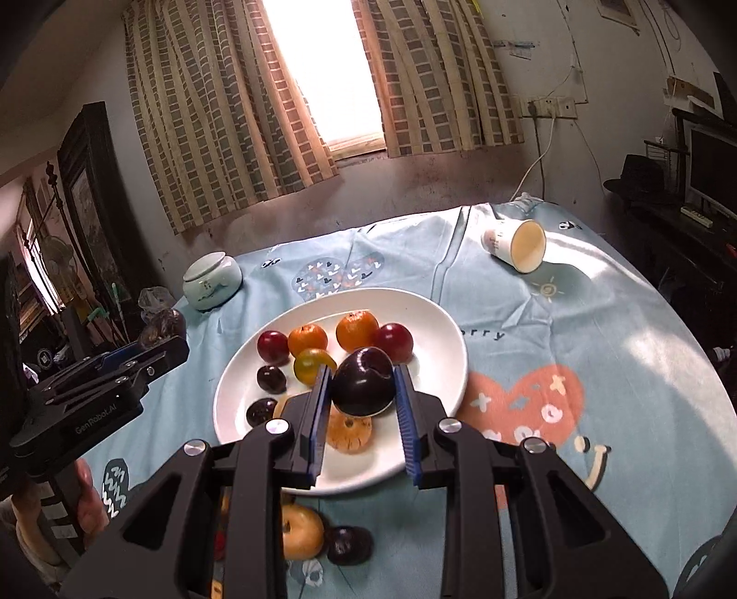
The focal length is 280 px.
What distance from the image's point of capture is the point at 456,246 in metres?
0.458

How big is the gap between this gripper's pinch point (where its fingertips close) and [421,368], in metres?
0.147

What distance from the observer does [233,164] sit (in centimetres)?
90.4

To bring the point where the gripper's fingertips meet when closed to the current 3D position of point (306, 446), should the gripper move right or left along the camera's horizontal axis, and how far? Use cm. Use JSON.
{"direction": "left", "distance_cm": 1.8}

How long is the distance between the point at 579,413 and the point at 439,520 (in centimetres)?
13.7

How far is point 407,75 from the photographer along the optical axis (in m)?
0.675

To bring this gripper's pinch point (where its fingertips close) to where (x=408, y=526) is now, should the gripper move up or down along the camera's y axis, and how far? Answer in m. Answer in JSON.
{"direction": "down", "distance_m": 0.119}

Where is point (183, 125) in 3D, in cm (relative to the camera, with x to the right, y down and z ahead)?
(-79.3, -76.7, 87.1)

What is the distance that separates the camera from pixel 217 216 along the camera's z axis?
1.103 meters

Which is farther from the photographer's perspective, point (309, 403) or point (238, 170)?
point (238, 170)

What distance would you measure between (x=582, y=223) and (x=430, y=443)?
1.765 feet

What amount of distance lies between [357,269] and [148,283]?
154.1 centimetres

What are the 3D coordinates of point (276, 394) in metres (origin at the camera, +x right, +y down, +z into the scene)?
(-0.095, 0.100, 0.281)

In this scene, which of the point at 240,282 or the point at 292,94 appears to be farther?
the point at 292,94

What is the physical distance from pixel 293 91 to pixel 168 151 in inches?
26.09

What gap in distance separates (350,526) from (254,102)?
113.6 cm

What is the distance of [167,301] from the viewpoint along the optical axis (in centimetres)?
103.2

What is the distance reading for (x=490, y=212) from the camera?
1.618 feet

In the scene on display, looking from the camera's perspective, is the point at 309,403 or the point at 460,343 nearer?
the point at 309,403

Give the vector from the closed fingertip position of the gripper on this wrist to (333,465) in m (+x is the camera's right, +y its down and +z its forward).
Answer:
(-0.026, 0.095, 0.070)

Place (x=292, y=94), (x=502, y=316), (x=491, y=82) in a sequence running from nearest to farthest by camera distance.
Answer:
(x=502, y=316) < (x=491, y=82) < (x=292, y=94)

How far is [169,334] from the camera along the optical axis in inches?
6.22

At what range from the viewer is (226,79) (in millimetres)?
709

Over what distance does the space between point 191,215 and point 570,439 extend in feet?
4.545

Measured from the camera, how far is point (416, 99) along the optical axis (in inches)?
28.03

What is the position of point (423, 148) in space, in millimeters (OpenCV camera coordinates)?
(192, -502, 826)

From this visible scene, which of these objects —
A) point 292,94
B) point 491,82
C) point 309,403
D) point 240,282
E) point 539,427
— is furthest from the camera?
point 292,94
